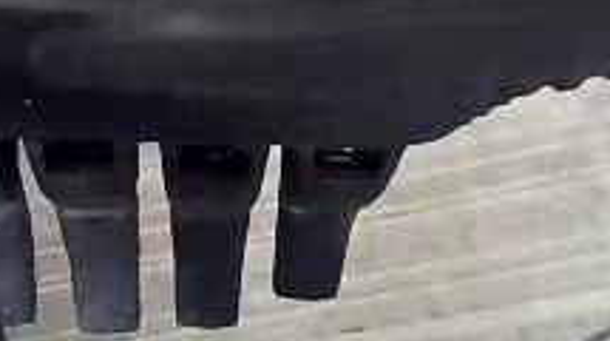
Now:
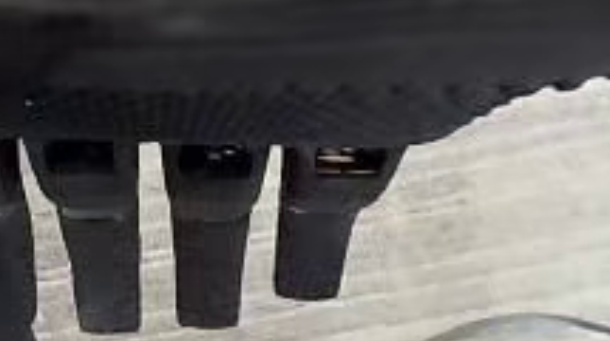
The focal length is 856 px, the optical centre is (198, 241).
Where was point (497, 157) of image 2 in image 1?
out of view
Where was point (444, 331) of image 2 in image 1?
out of view
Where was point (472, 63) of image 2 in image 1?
on the gripper
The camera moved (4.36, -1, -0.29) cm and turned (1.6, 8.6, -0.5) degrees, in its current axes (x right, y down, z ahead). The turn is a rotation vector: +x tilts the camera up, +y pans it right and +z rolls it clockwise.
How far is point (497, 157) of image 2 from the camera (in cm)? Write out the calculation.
In image 1: out of view, so can't triangulate
Estimated depth ~ 60.6 cm
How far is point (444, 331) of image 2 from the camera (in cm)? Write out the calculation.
In image 1: out of view, so can't triangulate
Estimated depth ~ 59.9 cm
